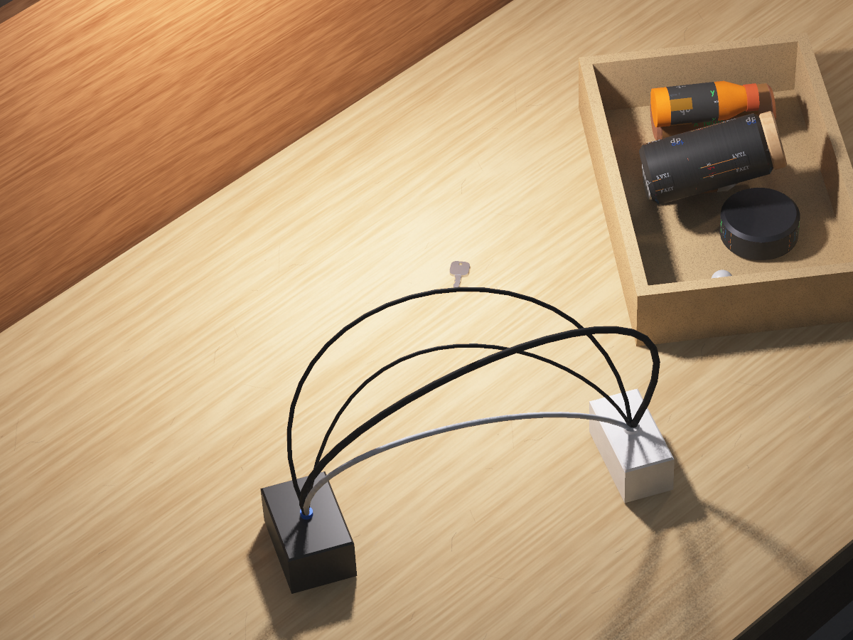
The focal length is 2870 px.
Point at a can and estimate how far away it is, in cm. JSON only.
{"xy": [759, 223], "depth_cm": 307.1}
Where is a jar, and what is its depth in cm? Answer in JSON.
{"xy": [712, 157], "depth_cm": 304.1}
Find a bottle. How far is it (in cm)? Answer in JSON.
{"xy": [701, 102], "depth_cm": 313.9}
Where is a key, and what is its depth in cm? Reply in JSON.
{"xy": [459, 271], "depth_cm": 308.7}
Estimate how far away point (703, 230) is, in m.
3.117
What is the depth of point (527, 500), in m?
2.863
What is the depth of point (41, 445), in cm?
293.9
